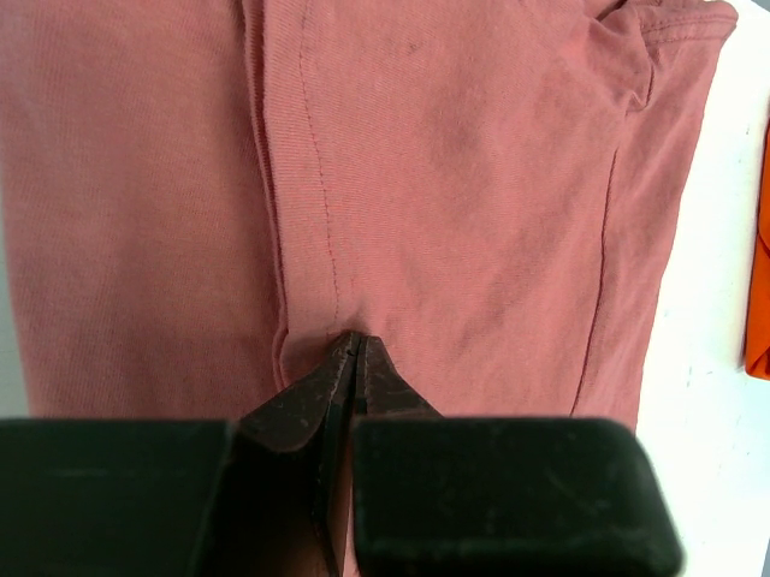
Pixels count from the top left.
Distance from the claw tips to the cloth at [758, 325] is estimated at 35 centimetres.
